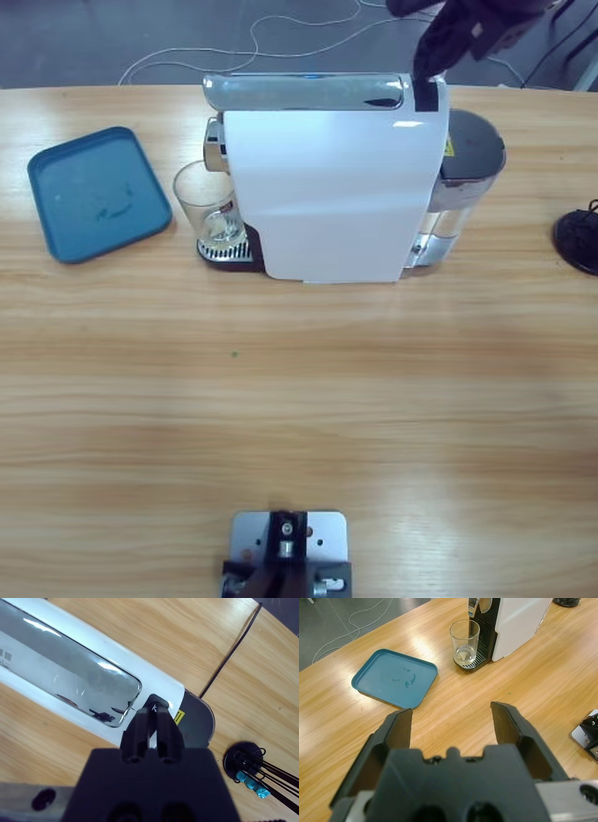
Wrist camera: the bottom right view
[request] So how much further back is pixel x=359, y=607 than pixel x=433, y=695, then?
A: 6341 millimetres
B: 1510 millimetres
C: 3094 millimetres
D: 737 millimetres
[reply] B
[request] So how much further back is pixel x=326, y=675 than pixel x=363, y=727, then?
A: 80 millimetres
B: 51 millimetres
C: 198 millimetres
D: 126 millimetres
[reply] A
[request] So how much further back is pixel x=375, y=664 than pixel x=315, y=730, then?
A: 297 millimetres
B: 149 millimetres
C: 74 millimetres
[reply] C
[request] From the camera, how far is pixel x=365, y=687?
A: 929 millimetres
B: 627 millimetres
C: 423 millimetres
D: 1377 millimetres
[reply] C
